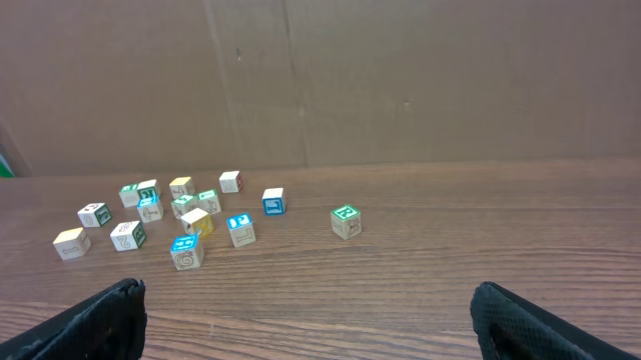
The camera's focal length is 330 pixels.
If someone wants the gripper to touch the blue-faced cube at (187,251), which way, right or left, should they move it in the camera's view?
left
A person faces the camera. To push the green-faced cube at (346,215) toward the blue-faced cube at (187,251), which way should they slide it, their right or left?
right
